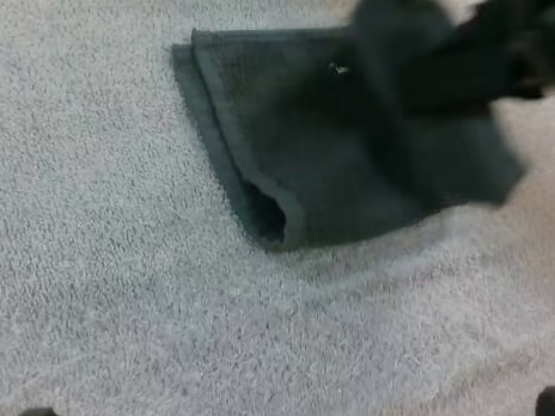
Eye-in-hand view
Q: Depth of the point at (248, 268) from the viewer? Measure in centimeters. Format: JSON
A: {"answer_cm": 35.0}
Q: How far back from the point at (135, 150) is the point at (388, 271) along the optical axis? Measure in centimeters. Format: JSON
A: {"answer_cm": 5.3}
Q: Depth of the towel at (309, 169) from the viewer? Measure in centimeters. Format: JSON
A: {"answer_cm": 39.4}
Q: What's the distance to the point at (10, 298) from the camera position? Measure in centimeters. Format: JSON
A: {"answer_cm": 28.5}
